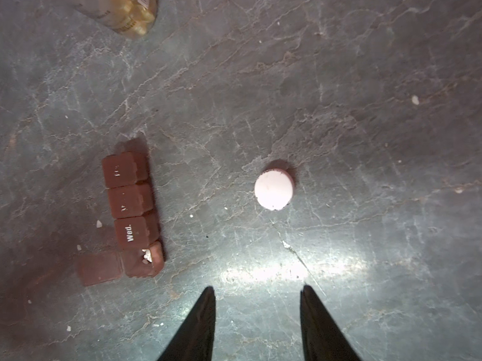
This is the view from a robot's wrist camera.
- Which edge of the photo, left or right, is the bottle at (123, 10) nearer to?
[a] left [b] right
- [a] left
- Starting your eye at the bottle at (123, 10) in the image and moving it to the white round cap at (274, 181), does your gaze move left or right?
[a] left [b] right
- [b] right
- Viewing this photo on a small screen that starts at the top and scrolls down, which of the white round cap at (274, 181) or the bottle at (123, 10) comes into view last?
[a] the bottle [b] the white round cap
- [b] the white round cap
